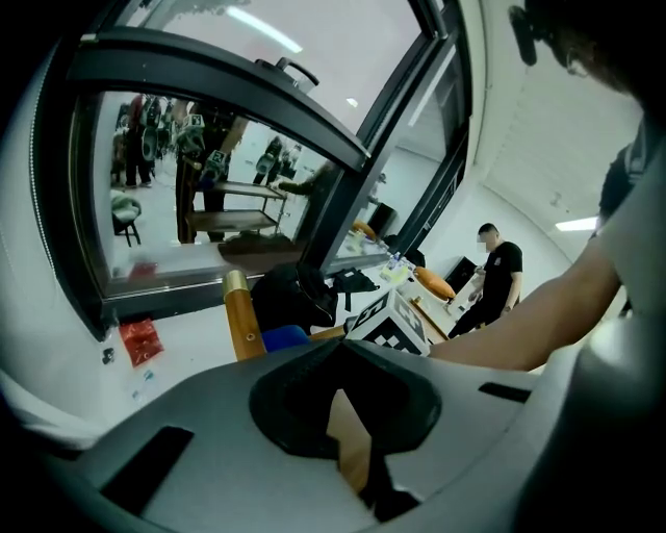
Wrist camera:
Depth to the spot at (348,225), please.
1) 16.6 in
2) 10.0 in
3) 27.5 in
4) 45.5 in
3
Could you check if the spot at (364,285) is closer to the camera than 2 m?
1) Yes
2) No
1
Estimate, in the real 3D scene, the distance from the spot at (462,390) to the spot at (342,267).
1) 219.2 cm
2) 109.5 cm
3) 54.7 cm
2
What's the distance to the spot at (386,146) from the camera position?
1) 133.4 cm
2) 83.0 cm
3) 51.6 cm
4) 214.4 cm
3
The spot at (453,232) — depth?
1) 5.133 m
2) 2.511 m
2
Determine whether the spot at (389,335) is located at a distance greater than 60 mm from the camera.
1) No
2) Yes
2
